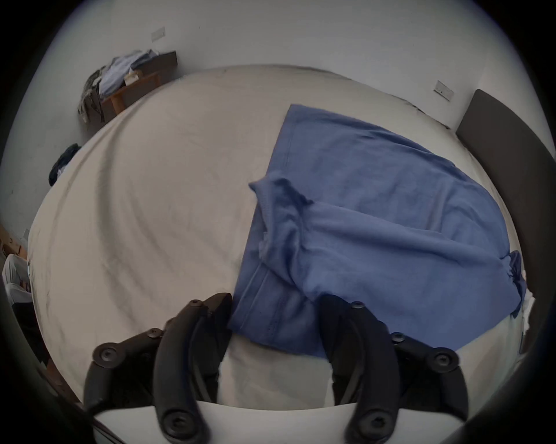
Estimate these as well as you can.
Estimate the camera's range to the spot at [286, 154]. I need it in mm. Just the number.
185
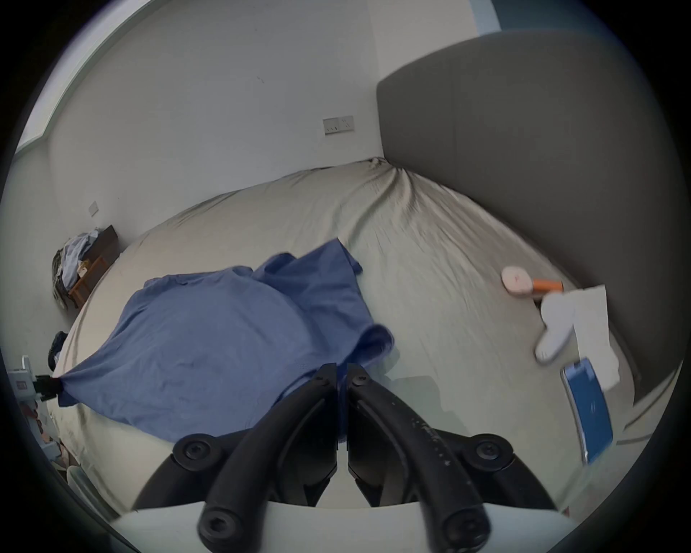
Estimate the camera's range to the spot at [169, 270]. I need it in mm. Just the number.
482
